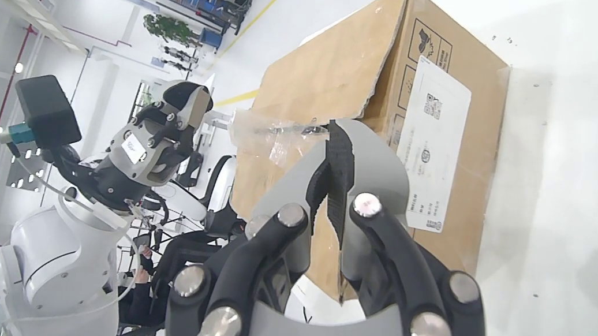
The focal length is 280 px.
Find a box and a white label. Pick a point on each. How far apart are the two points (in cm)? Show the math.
Box: pixel (362, 68), depth ~ 20.8 cm
White label: pixel (428, 146), depth ~ 21.1 cm
Difference across the image ~ 7.8 cm
Depth difference = 21.1 - 20.8 = 0.3 cm
Straight-line distance = sqrt(difference across the image**2 + depth difference**2) = sqrt(7.8**2 + 0.3**2) = 7.8 cm
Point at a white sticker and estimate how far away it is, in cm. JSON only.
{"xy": [133, 149], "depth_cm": 28.7}
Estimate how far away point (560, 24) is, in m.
0.250
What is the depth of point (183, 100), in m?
0.323
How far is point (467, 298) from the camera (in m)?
0.065
